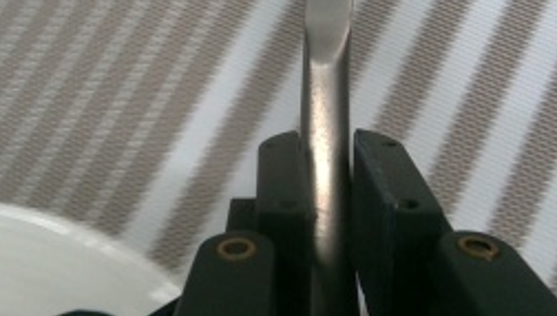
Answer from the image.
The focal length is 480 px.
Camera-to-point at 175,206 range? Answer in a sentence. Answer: The range from the camera to the point at 175,206 is 6.2 inches.
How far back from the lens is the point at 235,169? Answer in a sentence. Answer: The point at 235,169 has a depth from the camera of 6.2 inches.
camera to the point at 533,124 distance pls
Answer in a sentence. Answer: The range from the camera to the point at 533,124 is 6.0 inches.
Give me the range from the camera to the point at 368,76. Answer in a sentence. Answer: The point at 368,76 is at a depth of 6.2 inches.
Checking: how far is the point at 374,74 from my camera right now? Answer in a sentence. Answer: The point at 374,74 has a depth from the camera of 6.3 inches.
